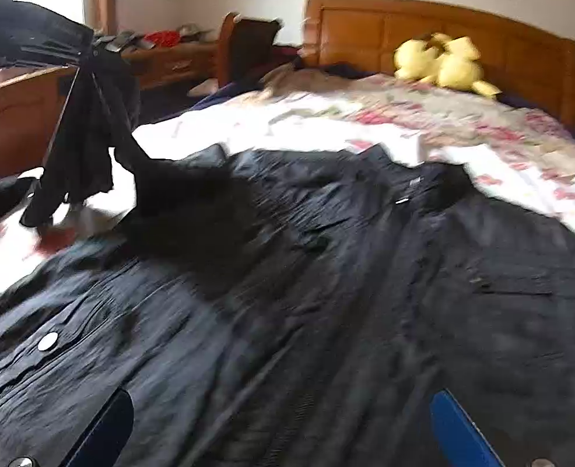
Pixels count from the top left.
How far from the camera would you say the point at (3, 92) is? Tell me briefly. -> Approximately 0.80 m.
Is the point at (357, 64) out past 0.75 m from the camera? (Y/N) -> Y
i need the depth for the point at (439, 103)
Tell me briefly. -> I'd estimate 1.17 m.
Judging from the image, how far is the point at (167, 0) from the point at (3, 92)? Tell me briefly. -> I get 1.36 m.
